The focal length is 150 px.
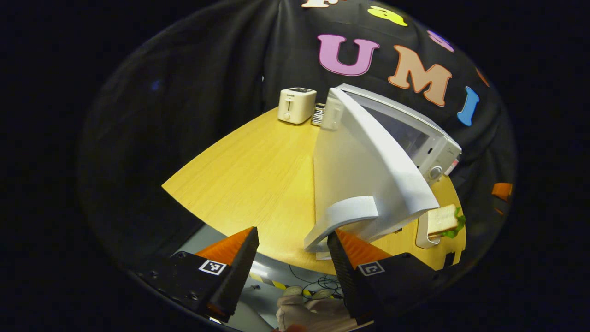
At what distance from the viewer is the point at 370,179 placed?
0.395 feet

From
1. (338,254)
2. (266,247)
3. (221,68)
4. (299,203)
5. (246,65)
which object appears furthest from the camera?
(246,65)

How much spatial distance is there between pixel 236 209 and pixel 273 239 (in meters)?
0.11

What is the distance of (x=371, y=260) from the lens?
0.07m

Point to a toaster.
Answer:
(296,105)

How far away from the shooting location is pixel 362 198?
0.11 m

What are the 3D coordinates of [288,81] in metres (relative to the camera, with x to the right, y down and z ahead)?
(-0.036, -0.582, 0.717)

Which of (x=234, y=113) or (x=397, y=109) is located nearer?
(x=397, y=109)

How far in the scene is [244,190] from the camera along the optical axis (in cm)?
33.0

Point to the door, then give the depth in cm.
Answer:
(364, 180), 13.1 cm

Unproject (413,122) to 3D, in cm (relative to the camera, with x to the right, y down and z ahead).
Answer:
(29.7, -13.4, 26.2)

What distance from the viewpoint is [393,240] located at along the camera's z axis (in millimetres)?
260

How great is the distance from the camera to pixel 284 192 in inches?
13.48

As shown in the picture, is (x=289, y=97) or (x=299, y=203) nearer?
(x=299, y=203)

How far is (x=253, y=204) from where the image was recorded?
30.6cm

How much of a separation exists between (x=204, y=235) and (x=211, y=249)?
1.05 meters

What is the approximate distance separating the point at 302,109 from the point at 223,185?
45.5cm

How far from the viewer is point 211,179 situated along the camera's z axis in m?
0.34

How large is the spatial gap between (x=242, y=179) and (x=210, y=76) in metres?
0.55
